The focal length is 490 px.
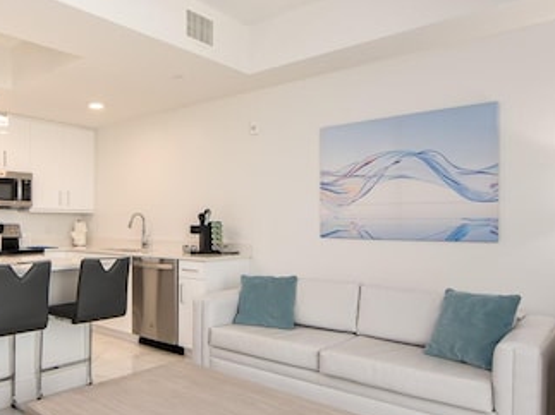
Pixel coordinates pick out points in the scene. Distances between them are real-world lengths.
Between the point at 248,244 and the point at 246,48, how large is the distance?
5.92ft

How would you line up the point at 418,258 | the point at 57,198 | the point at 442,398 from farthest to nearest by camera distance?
the point at 57,198 > the point at 418,258 > the point at 442,398

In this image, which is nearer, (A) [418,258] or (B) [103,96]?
(A) [418,258]

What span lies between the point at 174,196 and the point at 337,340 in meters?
2.59

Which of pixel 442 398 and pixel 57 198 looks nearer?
pixel 442 398

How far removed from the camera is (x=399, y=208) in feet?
12.7

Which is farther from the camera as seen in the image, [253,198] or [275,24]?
[253,198]

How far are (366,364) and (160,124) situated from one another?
11.6ft

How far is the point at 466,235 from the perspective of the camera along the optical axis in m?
3.61

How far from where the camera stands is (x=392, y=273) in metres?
3.93

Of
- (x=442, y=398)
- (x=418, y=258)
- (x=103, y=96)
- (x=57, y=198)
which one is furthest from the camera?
(x=57, y=198)

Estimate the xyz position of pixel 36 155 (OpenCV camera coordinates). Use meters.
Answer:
(-2.86, -0.62, 5.46)

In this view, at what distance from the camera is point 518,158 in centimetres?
346

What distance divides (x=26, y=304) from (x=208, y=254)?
207 centimetres

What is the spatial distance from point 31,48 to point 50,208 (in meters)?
2.19

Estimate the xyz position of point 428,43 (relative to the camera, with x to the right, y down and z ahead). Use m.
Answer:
(1.02, -1.15, 3.64)

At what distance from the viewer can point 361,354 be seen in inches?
125

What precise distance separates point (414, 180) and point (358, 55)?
1017 millimetres

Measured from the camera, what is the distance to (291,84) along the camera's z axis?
446 cm

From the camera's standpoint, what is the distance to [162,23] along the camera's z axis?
3244mm

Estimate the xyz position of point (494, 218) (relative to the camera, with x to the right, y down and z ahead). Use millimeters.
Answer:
(1371, 63, 3523)

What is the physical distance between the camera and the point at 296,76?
427 centimetres

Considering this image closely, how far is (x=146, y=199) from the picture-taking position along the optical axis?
557cm
